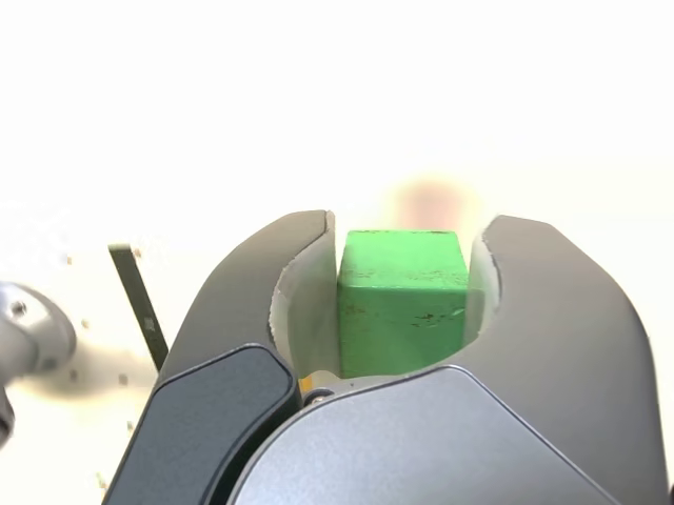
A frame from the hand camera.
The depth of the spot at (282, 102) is 28.1cm.
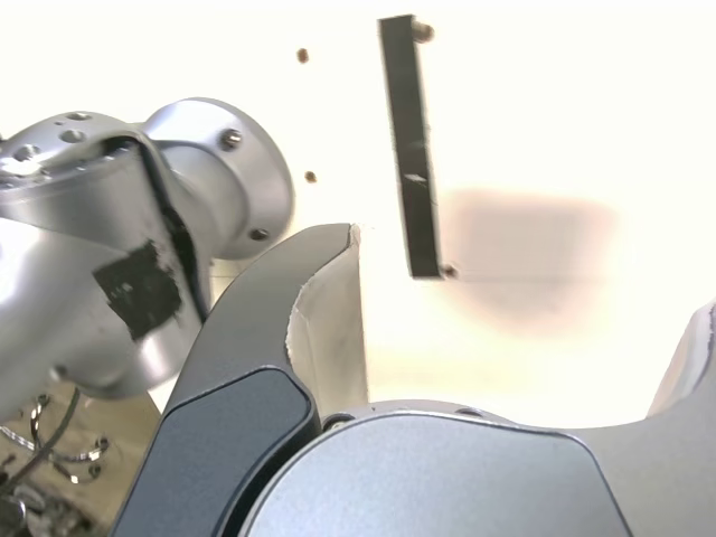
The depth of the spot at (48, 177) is 15.5cm.
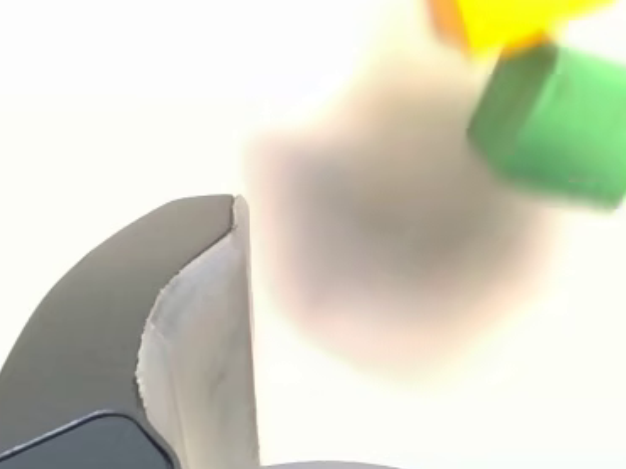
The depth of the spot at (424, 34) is 22.4cm.
